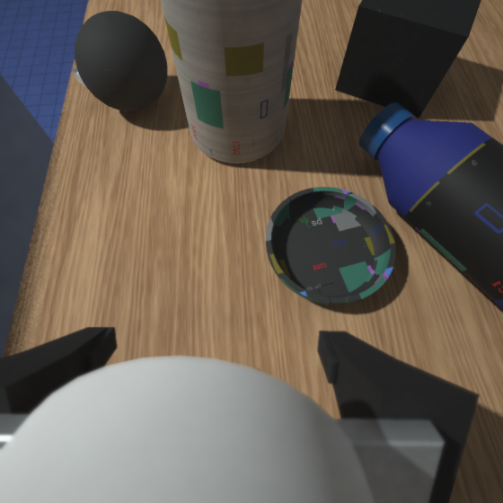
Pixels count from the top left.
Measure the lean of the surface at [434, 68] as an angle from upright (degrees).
0
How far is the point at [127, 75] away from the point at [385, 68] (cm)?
17
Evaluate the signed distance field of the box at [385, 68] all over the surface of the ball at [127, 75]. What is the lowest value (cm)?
12
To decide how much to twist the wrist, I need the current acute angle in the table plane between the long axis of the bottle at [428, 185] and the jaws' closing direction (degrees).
53
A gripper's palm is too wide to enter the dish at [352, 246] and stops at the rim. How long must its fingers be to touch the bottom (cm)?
1
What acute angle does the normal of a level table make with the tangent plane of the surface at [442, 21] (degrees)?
90
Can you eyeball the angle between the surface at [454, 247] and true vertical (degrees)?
2
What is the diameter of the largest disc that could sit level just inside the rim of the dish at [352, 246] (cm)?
6
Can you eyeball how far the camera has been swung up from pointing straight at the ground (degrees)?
25
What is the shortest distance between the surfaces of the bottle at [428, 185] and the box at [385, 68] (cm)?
4
